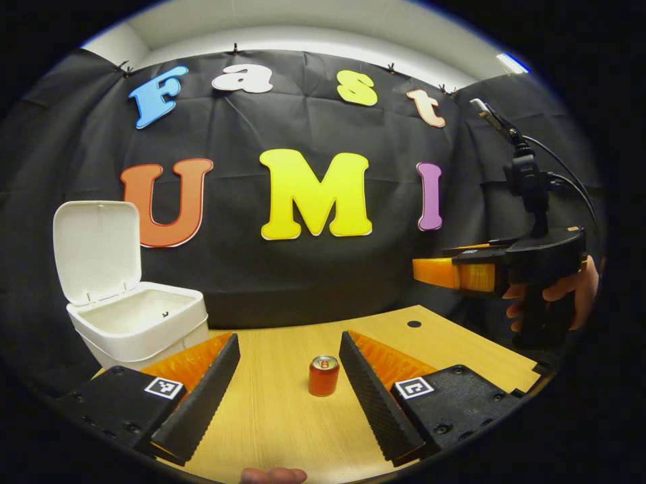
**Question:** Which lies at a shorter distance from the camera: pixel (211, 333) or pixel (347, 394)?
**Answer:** pixel (347, 394)

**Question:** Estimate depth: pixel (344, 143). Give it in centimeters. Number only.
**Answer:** 65.0

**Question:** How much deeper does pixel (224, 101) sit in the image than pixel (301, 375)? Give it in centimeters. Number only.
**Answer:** 10.2

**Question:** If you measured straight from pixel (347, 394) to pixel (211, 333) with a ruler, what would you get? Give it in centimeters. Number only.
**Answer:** 47.1

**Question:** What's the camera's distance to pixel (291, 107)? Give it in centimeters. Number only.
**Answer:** 60.0

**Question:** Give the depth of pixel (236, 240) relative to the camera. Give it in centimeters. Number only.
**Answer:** 56.6

